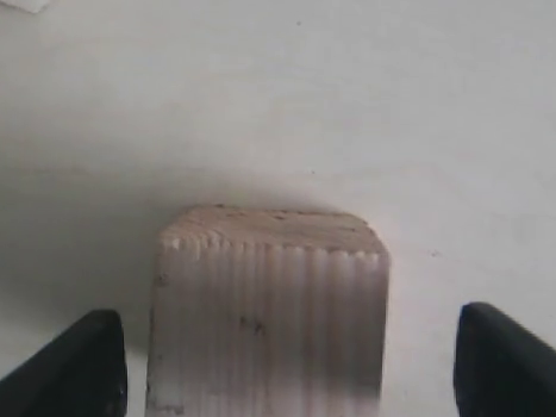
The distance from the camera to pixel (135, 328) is 17.6 centimeters.
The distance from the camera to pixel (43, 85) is 16.7 centimeters.
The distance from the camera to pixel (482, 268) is 17.1 centimeters.
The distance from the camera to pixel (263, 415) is 12.5 centimeters.
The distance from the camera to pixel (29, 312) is 17.6 centimeters.
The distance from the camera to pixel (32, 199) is 17.2 centimeters.
